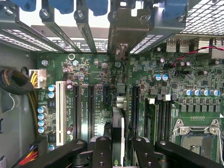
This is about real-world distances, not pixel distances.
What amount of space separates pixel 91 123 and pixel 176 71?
0.468 ft

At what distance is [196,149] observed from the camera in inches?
8.06

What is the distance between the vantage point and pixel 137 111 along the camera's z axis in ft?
0.637

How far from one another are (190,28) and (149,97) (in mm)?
98

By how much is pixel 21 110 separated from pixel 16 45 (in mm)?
76

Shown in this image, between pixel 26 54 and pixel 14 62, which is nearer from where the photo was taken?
pixel 14 62

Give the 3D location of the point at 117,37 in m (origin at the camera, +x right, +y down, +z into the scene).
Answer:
(0.005, -0.036, 0.105)

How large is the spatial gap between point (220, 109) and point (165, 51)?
125 millimetres

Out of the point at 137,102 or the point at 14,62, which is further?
the point at 137,102

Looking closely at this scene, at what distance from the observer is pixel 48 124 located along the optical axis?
0.192 m

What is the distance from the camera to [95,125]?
0.196 meters

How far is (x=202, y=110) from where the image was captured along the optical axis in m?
0.196

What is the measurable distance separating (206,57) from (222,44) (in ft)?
0.069

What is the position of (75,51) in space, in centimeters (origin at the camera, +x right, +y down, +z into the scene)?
(-4.7, -4.4, 17.8)

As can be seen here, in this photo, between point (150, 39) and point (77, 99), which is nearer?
point (150, 39)

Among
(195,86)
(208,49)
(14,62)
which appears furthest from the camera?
(195,86)

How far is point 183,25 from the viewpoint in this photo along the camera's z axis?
0.085 m

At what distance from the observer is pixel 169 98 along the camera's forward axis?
181 millimetres

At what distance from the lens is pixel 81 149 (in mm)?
93

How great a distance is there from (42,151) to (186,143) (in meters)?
0.203

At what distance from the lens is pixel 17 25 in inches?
3.36

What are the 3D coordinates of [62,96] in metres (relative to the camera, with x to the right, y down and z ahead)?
(-0.065, 0.014, 0.181)

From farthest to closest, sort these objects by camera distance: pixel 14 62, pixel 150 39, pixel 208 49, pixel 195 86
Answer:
1. pixel 195 86
2. pixel 208 49
3. pixel 14 62
4. pixel 150 39
